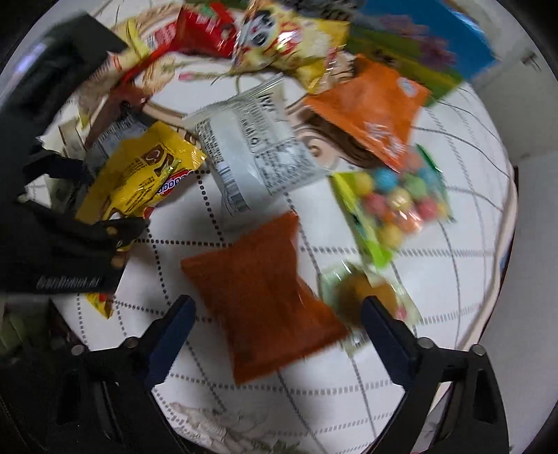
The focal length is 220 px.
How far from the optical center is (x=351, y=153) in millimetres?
131

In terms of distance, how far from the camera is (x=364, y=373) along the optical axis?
131 millimetres

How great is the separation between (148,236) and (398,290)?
0.175m

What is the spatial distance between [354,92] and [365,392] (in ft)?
0.746

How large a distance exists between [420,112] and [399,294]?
0.146 m

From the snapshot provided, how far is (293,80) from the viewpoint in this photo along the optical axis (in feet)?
0.441

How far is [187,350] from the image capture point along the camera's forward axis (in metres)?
0.133

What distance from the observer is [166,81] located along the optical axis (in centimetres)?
12.5

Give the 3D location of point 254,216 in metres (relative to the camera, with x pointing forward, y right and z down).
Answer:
(0.133, -0.015, -0.012)

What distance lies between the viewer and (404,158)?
123 millimetres

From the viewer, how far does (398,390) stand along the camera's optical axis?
0.131 metres

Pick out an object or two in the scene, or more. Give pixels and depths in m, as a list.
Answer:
- orange packet (258,290): 0.129 m

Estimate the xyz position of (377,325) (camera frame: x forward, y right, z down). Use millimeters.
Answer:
(88, 46, 42)

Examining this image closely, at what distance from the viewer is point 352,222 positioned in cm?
13.5

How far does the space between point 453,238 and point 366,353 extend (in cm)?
10.8
